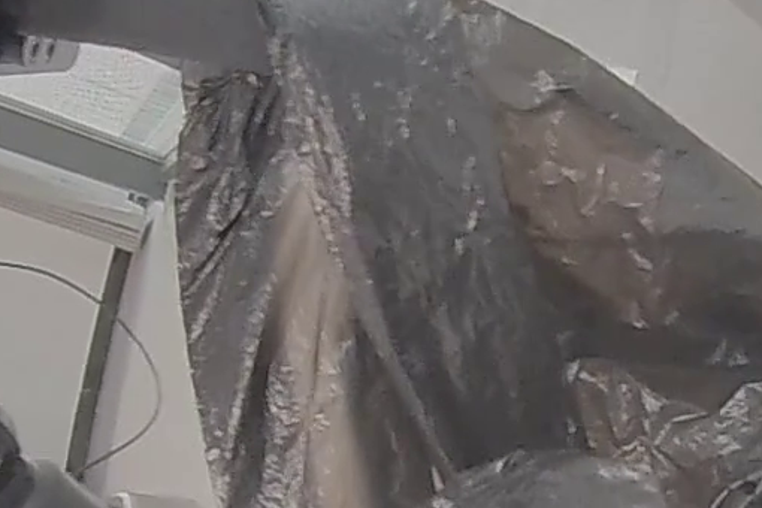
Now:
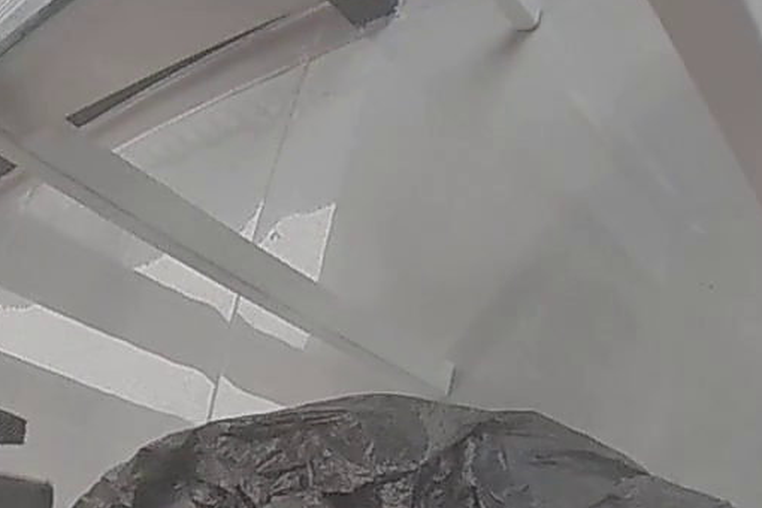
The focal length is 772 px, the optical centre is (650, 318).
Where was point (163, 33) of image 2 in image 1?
out of view
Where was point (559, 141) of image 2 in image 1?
out of view
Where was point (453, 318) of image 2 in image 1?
out of view
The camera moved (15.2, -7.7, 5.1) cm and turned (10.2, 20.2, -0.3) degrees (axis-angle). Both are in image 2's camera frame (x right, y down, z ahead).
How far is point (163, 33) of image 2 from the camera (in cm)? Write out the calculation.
Match in image 1: out of view, so can't triangulate
Depth by eye ≈ 21.4 cm
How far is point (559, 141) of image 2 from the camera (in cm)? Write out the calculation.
Match in image 1: out of view, so can't triangulate
Depth by eye ≈ 62.2 cm
